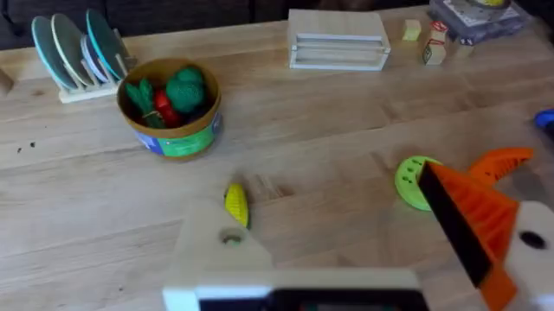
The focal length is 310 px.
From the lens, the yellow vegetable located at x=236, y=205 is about 0.43 m away.
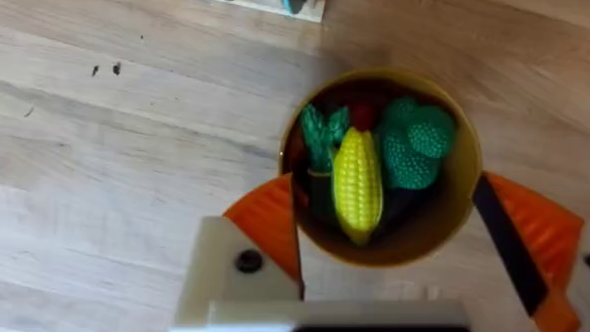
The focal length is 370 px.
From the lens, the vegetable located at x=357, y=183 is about 0.24 m away.
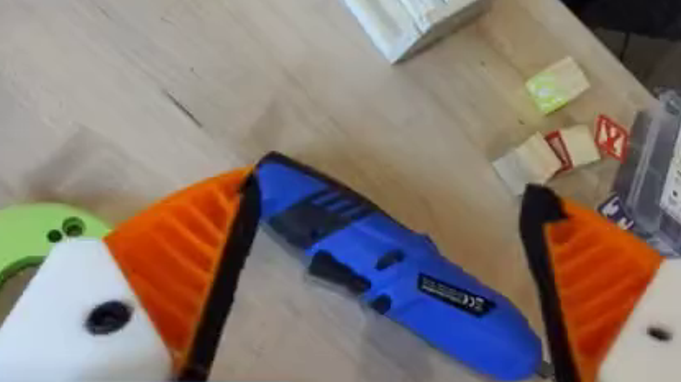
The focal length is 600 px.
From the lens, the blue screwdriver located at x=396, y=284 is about 0.33 m away.
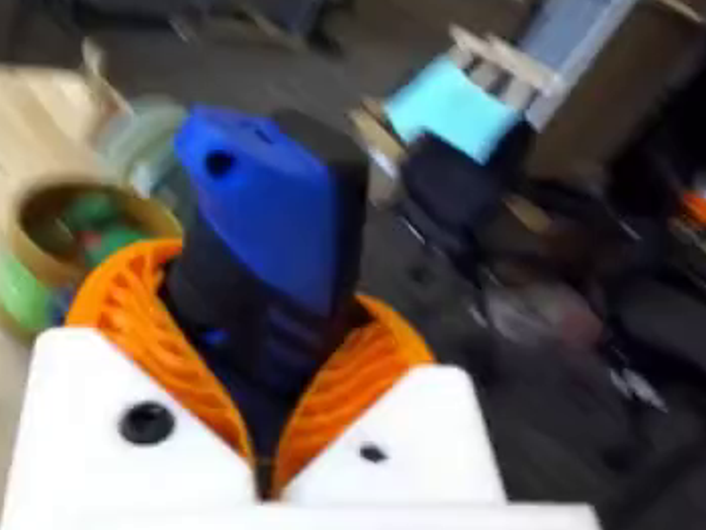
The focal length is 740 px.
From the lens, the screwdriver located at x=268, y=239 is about 0.17 m away.
